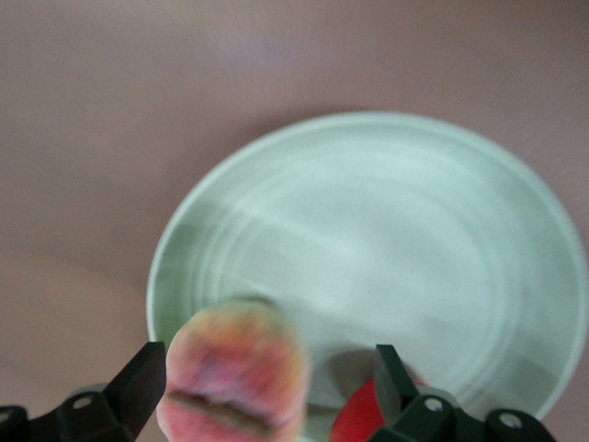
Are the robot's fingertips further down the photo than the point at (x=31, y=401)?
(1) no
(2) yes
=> 1
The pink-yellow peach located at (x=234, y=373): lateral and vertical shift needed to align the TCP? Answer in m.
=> Left: 0.019 metres / down: 0.012 metres.
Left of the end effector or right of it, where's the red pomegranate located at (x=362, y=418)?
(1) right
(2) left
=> 1
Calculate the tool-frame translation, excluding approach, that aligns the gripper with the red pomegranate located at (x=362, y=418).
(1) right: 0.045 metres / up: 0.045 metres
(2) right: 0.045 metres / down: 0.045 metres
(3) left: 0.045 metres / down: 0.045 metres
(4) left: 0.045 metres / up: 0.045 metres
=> 2
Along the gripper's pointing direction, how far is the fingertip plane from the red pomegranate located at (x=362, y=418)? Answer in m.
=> 0.016 metres.
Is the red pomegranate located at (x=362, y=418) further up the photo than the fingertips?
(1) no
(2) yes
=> 1
